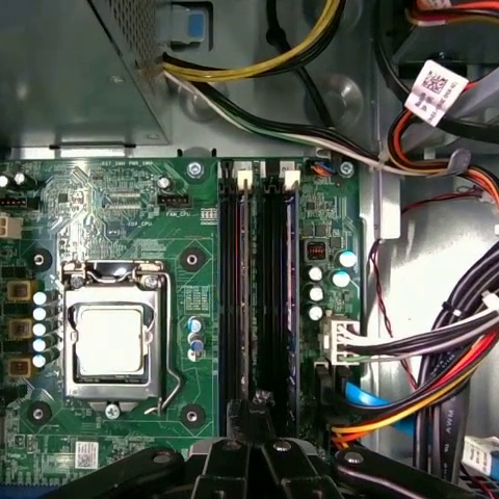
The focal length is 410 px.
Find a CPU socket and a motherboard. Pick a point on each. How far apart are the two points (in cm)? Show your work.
CPU socket: pixel (112, 337), depth ~ 19.4 cm
Motherboard: pixel (101, 208), depth ~ 20.1 cm
Offset across the image ~ 6.2 cm
Depth offset = 20.1 - 19.4 = 0.7 cm
Total distance = sqrt(offset across the image**2 + depth offset**2) = sqrt(6.2**2 + 0.7**2) = 6.2 cm
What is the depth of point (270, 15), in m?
0.21
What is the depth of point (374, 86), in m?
0.21
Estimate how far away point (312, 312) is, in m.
0.19
